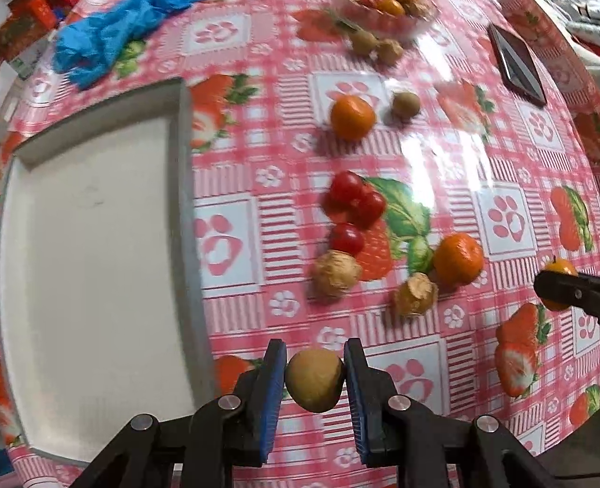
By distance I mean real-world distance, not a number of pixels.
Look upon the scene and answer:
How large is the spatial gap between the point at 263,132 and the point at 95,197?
0.502 ft

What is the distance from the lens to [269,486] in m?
0.163

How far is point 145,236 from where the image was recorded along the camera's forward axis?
0.197 m

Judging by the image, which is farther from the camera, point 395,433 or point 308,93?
point 308,93

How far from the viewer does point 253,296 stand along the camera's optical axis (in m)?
0.195

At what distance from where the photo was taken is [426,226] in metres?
0.212

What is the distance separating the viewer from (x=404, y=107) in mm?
217

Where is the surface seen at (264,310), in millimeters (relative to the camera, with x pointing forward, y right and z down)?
(194, -25, 45)

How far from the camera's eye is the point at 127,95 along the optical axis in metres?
0.192

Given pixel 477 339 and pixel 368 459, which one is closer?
pixel 368 459

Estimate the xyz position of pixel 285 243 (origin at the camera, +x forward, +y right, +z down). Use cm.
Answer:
(20.4, -1.0, 0.0)

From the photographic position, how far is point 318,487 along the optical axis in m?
0.164

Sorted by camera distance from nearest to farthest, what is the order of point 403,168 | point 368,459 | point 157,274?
1. point 368,459
2. point 157,274
3. point 403,168

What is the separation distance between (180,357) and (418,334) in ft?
0.571

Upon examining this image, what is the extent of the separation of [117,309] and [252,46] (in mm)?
272

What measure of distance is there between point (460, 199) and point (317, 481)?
25.7 cm

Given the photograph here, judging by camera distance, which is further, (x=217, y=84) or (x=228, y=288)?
(x=217, y=84)

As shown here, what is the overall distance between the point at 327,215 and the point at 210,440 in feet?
0.566

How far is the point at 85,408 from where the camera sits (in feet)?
0.539

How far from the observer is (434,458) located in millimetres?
49

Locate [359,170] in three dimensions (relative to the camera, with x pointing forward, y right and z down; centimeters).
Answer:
(21.9, 4.6, -5.8)

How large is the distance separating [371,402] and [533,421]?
260 mm

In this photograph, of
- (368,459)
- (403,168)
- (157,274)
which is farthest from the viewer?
(403,168)
